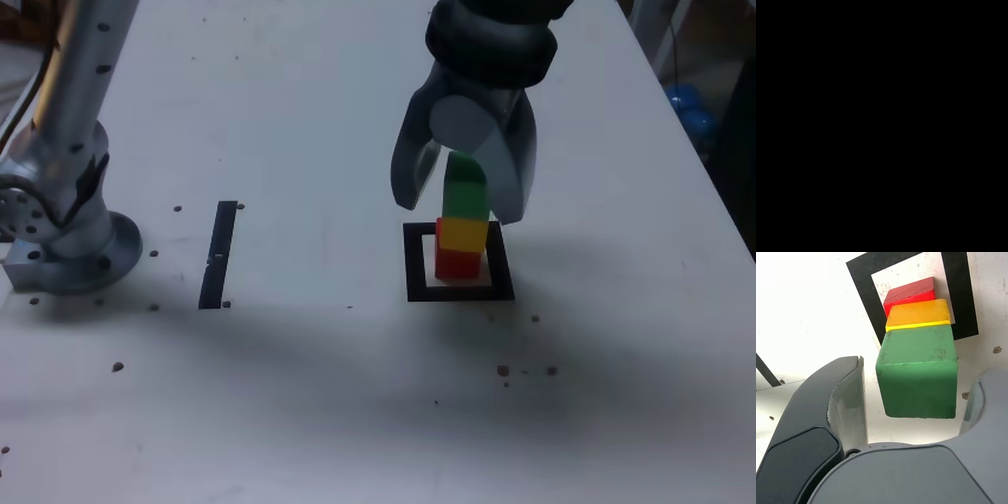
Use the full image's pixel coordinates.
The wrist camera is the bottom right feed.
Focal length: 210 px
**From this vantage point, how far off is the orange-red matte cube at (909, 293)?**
17.4 centimetres

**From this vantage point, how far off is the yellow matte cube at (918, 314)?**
14.5 centimetres

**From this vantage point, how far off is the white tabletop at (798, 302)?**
22.3 centimetres

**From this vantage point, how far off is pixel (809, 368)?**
27.8 centimetres

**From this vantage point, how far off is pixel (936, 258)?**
18.2 centimetres

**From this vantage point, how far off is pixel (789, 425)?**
7.4 centimetres

